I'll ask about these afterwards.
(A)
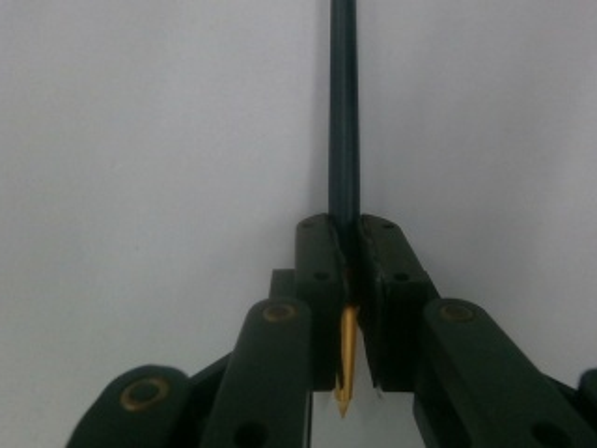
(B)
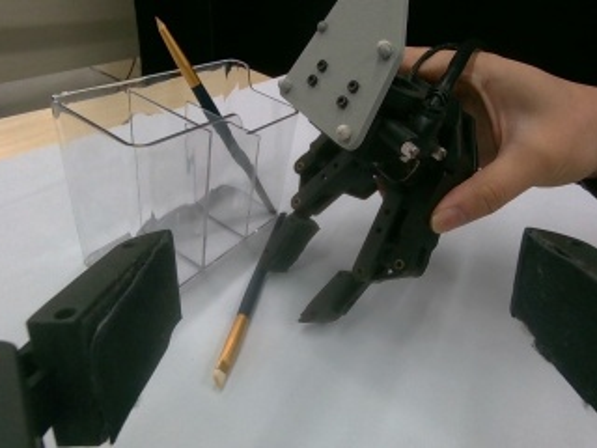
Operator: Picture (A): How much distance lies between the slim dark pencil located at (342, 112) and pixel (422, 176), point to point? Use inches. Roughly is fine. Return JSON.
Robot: {"estimate_in": 1}
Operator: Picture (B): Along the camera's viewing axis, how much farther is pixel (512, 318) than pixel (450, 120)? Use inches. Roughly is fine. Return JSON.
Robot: {"estimate_in": 3}
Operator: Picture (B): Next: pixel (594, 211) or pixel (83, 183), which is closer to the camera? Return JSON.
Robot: {"estimate": "pixel (83, 183)"}
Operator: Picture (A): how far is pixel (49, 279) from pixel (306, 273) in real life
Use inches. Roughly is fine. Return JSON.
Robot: {"estimate_in": 3}
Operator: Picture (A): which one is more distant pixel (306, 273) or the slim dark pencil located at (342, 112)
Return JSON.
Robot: {"estimate": "slim dark pencil located at (342, 112)"}
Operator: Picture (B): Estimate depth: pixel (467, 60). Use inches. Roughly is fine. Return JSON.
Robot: {"estimate_in": 7}
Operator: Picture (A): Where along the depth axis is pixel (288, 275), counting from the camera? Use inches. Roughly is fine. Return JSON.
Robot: {"estimate_in": 3}
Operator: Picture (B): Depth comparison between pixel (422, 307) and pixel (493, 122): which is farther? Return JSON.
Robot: {"estimate": "pixel (422, 307)"}
